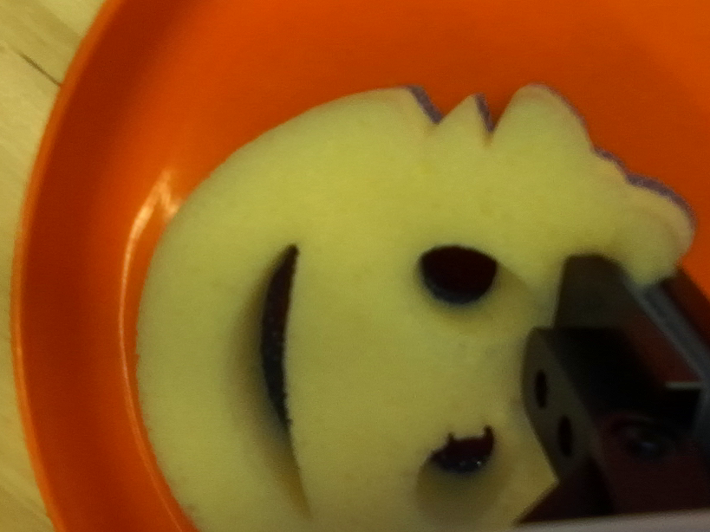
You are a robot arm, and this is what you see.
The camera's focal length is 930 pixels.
> Need the farther of the point at (436, 225) and the point at (603, 74) from the camera.
A. the point at (436, 225)
B. the point at (603, 74)
B.
> How far away from the viewer does the point at (40, 362) sit?
A. 35.3 centimeters
B. 10.7 centimeters
C. 64.1 centimeters
D. 19.5 centimeters
D.
> Camera distance of the point at (628, 146)?
A. 19.4 centimeters
B. 33.6 centimeters
C. 58.2 centimeters
A.
> Calculate the distance from the sponge seen at (362, 292) to the point at (628, 146).
A. 17.4 centimeters
B. 10.8 centimeters
C. 6.7 centimeters
C.
